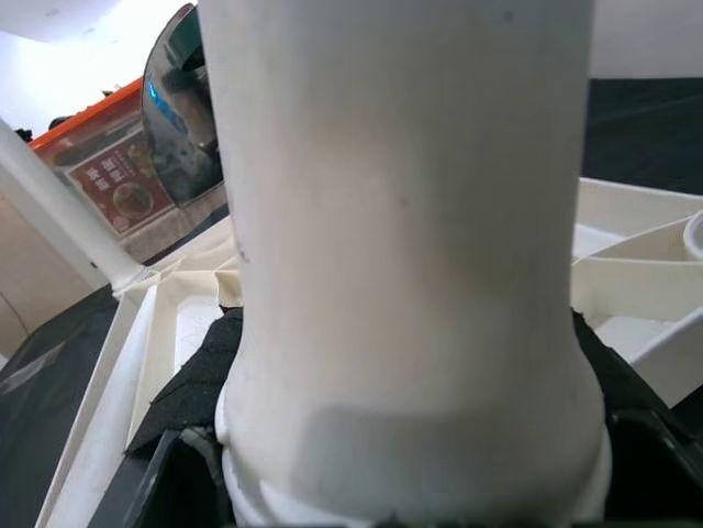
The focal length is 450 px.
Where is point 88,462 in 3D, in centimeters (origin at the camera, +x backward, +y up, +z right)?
(-25.5, -11.3, -15.3)

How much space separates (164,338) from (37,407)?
181 millimetres

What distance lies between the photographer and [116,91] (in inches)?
38.58

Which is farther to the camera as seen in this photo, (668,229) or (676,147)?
(676,147)

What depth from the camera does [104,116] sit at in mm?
994

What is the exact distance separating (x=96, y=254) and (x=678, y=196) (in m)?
0.545

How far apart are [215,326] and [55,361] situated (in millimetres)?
586

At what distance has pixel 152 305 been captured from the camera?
466mm

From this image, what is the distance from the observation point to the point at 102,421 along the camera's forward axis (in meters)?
0.288

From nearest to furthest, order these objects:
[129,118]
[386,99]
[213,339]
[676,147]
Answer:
1. [386,99]
2. [213,339]
3. [676,147]
4. [129,118]

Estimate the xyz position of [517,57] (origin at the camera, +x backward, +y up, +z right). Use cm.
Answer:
(-4.6, 2.1, 1.7)

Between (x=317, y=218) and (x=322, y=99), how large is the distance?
0.044 ft

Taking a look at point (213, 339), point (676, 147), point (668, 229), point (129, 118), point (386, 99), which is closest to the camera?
point (386, 99)

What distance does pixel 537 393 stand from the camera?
0.199 feet

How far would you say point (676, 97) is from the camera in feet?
1.151

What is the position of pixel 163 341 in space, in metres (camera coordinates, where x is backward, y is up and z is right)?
(-0.399, -0.069, -0.171)

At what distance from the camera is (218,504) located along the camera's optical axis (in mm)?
64

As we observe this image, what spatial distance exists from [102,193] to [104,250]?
0.625 meters

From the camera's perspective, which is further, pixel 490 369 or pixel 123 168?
pixel 123 168

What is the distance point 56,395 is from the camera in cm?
46.0

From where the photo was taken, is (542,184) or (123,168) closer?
(542,184)

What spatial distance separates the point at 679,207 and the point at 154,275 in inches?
19.95

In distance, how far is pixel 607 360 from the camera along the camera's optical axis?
0.245ft
